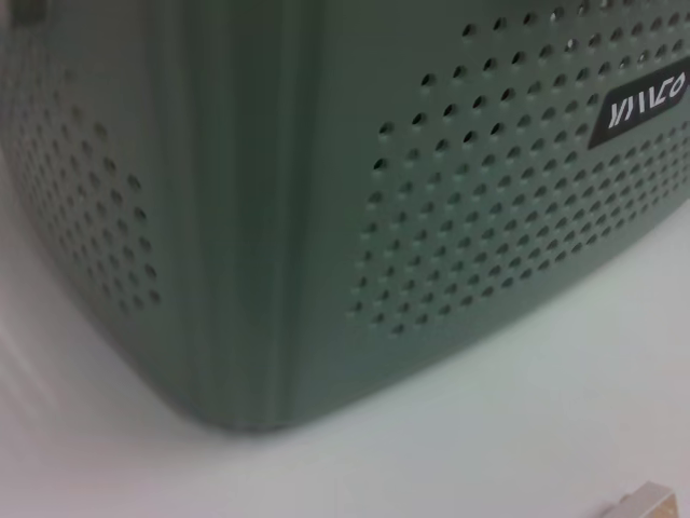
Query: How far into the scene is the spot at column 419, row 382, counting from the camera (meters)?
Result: 0.258
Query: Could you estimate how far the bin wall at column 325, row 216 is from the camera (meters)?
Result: 0.164
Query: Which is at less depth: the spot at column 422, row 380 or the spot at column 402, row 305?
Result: spot at column 402, row 305
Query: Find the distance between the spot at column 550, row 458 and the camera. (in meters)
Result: 0.238
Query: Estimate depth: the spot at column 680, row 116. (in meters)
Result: 0.258
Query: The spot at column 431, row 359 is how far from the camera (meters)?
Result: 0.254
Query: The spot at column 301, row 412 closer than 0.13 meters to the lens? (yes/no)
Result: No
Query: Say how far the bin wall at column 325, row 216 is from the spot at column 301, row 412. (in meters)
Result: 0.087
